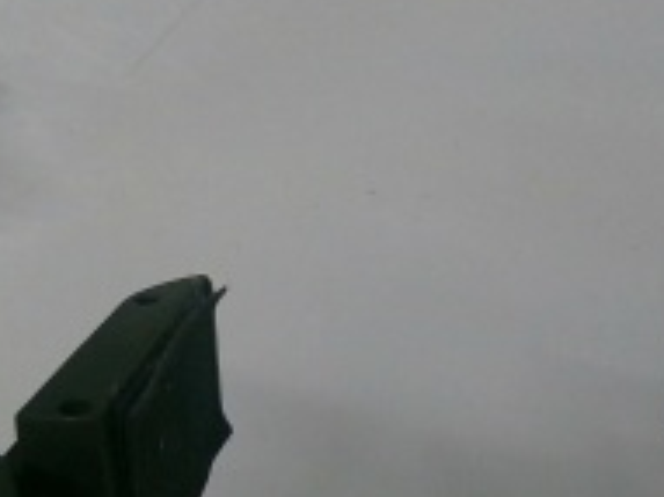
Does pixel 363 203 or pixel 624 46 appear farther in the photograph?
pixel 624 46

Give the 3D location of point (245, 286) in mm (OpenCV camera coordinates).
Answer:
(-20, 9, 176)

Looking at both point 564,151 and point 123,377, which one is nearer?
point 123,377

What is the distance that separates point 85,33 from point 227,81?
71 mm

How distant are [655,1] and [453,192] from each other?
4.02 inches

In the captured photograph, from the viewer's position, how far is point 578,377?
0.467ft

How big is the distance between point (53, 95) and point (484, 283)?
159 mm

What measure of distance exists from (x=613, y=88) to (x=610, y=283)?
7.1 centimetres

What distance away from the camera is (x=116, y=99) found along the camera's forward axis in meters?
0.243

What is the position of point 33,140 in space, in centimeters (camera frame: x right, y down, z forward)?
(-8.8, -3.1, 23.4)

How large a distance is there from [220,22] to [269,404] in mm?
159

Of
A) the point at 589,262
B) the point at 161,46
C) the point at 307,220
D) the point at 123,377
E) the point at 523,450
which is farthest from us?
the point at 161,46

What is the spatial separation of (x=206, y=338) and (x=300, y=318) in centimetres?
7.3

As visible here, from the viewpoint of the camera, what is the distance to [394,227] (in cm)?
18.0

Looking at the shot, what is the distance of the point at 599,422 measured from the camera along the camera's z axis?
0.441 feet

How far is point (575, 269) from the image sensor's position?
161 millimetres

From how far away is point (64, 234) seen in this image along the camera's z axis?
201 mm

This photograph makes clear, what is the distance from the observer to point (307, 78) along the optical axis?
9.15 inches

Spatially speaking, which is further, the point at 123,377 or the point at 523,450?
the point at 523,450

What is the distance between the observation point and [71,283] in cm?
18.7

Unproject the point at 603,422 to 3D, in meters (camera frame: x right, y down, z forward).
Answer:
(0.050, 0.032, 0.134)

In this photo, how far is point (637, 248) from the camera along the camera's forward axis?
0.531ft

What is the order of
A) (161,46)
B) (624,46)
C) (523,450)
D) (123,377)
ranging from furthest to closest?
(161,46) > (624,46) > (523,450) > (123,377)
